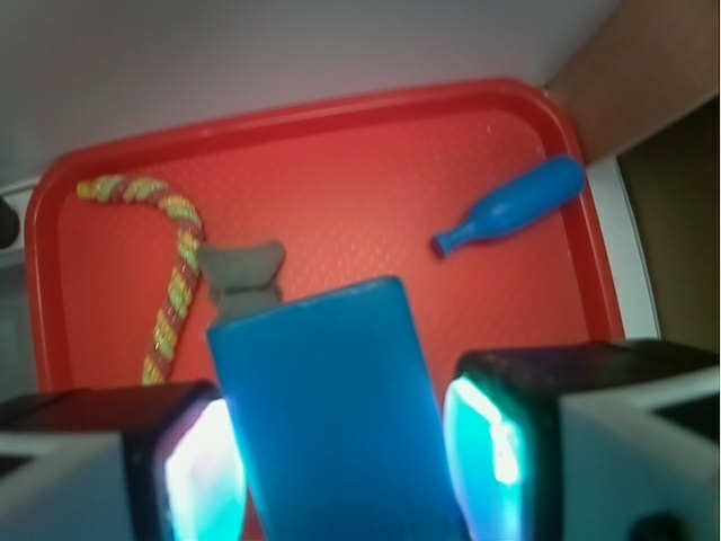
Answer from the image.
> What's the distance from my viewpoint to pixel (x=464, y=311)?
26.6 centimeters
> Relative to pixel (x=145, y=58), how far back does the red tray seen at (x=338, y=147) sit?
7.2 centimeters
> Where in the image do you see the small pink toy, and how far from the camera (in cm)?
This image doesn't seem to have a small pink toy in it.
> Using depth, how far is the blue bottle-shaped toy seen at (x=514, y=207) from pixel (x=409, y=255)?
7.8 centimeters
